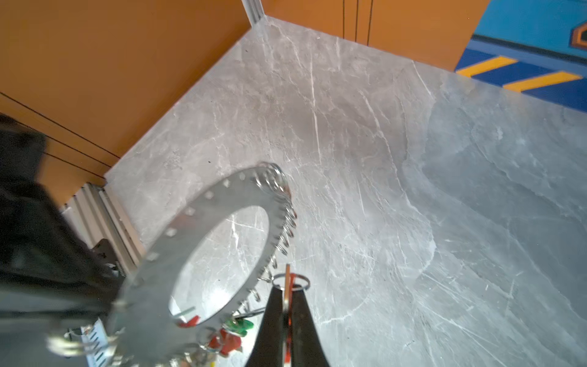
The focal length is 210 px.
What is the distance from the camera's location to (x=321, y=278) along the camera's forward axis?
34.9 cm

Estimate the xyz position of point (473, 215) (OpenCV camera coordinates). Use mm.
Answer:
(300, 58, 329)

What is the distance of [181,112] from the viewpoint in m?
0.62

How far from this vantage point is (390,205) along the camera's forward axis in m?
0.37

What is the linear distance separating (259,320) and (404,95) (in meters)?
0.50

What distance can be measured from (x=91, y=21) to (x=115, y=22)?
1.79 inches

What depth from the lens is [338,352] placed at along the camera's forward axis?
0.30 meters

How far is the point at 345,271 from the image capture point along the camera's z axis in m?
0.34

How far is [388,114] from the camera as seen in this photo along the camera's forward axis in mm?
439

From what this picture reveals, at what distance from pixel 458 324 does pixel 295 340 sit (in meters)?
0.35

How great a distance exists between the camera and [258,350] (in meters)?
0.06

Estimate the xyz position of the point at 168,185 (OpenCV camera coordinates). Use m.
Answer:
(-0.294, 0.020, 0.517)

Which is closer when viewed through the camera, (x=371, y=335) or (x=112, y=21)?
(x=371, y=335)

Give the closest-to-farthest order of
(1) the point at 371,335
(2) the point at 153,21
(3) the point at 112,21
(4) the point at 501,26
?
(1) the point at 371,335, (4) the point at 501,26, (3) the point at 112,21, (2) the point at 153,21

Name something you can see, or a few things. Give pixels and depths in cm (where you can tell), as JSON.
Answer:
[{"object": "tilted keyring", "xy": [203, 203]}, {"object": "grey marble table", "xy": [396, 165], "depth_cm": 39.2}, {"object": "red-tagged key", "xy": [287, 275]}]

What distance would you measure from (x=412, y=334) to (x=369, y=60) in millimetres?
528

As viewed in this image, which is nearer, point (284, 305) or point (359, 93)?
point (284, 305)

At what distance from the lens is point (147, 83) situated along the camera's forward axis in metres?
0.59
